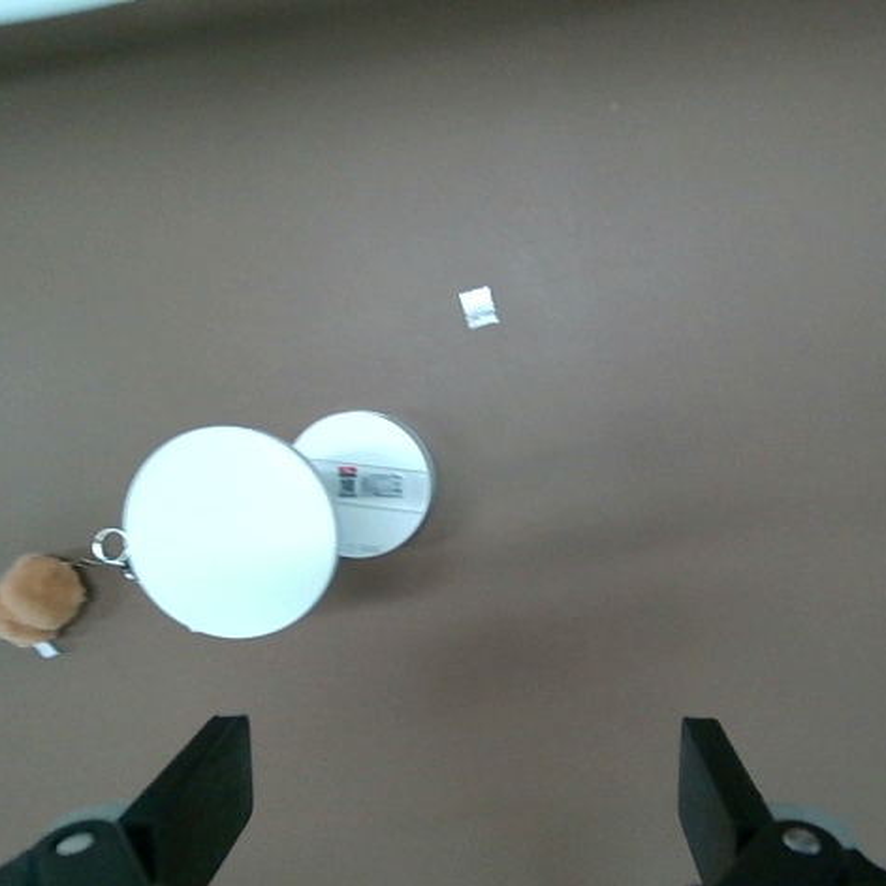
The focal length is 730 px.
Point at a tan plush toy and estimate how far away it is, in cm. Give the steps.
Location: (38, 597)
Edges: (5, 571), (61, 627)
Size in pixels = √((61 − 5)² + (627 − 571)²) = 79 px
Physical size ≈ 6.2 cm
Depth = focal length × physical size ÷ size in pixels = 730 × 6.2 ÷ 79 = 57.3 cm
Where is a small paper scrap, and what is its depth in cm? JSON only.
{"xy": [476, 301], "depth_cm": 59.3}
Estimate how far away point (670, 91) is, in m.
0.576
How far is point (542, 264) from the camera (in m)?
0.590
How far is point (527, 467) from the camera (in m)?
0.606
